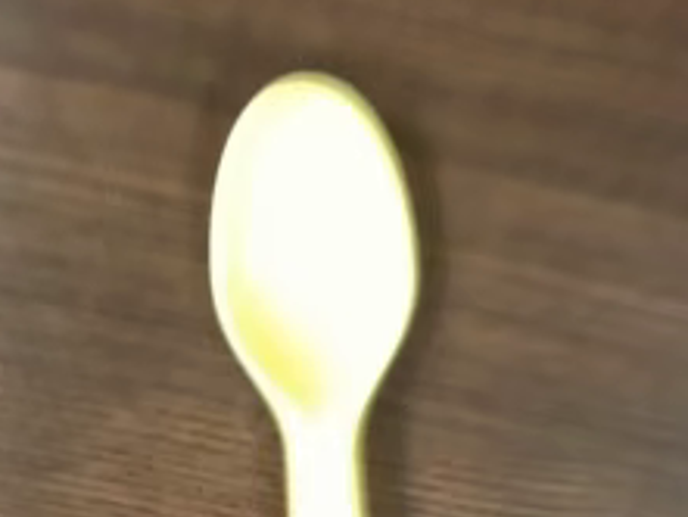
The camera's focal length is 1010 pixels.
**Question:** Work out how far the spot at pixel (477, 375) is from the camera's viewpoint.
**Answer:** About 17.6 centimetres

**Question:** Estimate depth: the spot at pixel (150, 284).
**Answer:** About 17.3 centimetres

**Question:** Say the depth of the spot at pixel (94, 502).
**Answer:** About 17.7 centimetres

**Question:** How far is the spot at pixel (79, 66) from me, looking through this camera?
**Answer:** About 16.8 centimetres

